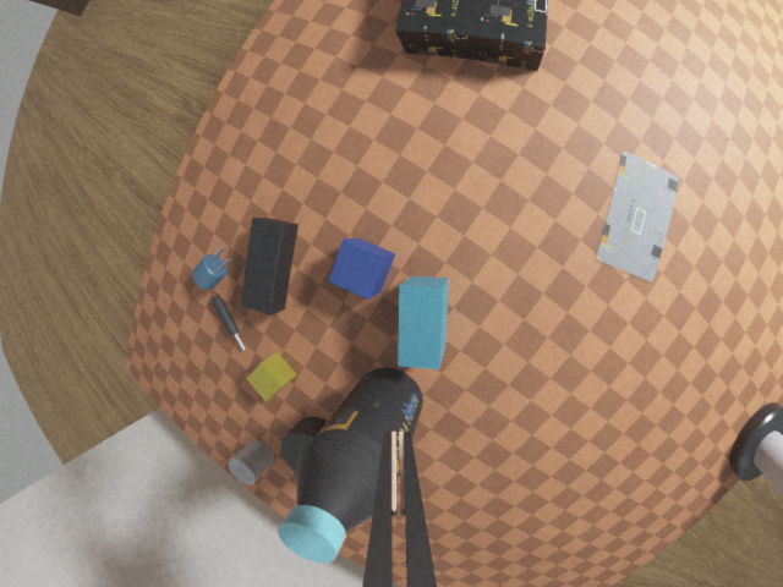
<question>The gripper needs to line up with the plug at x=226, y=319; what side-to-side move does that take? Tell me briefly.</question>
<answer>Around 15.5 centimeters left.</answer>
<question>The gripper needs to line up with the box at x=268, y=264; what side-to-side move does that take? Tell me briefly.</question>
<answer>Around 9.7 centimeters left.</answer>
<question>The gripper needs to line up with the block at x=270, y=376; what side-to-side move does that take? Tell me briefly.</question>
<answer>Around 10.3 centimeters left.</answer>
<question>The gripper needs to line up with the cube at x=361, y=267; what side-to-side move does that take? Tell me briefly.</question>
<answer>Around 2.2 centimeters left.</answer>
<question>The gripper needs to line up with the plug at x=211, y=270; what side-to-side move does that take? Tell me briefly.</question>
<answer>Around 15.9 centimeters left.</answer>
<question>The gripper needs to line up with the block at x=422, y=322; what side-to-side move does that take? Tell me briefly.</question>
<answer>Around 1.7 centimeters right.</answer>
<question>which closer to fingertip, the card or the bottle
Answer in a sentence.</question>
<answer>The bottle is nearest.</answer>
